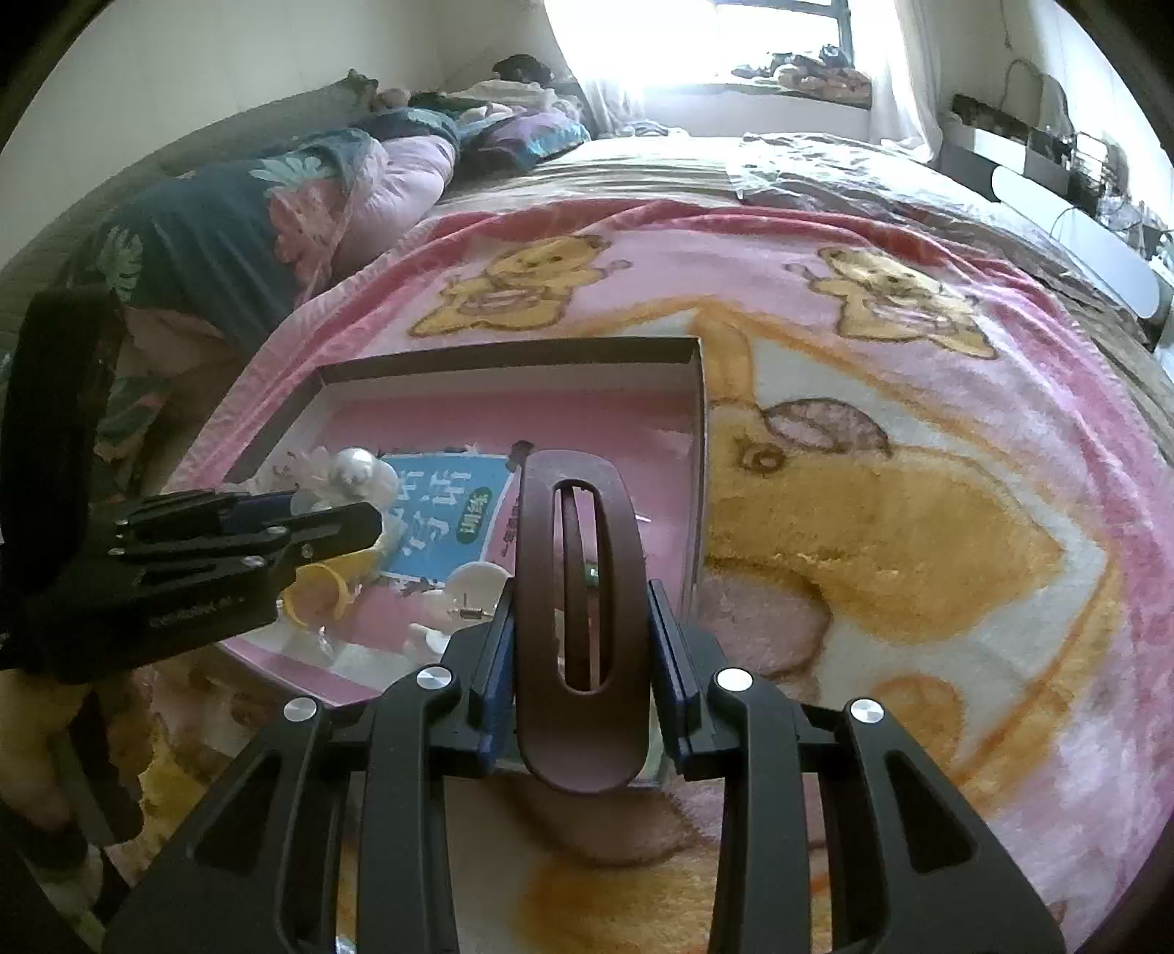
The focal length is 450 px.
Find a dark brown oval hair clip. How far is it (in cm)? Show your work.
Position in the image: (580, 588)
Edge pixels: (516, 621), (647, 621)
Span in pixels = 647 - 516 = 131 px
Real span: about 3.0 cm
Distance from the camera = focal length * real span / span in pixels = 450 * 3.0 / 131 = 10.3 cm
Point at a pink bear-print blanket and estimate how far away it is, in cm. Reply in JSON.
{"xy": [881, 441], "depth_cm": 22.0}
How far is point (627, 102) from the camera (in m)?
1.79
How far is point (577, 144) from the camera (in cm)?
114.8
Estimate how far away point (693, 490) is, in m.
0.20
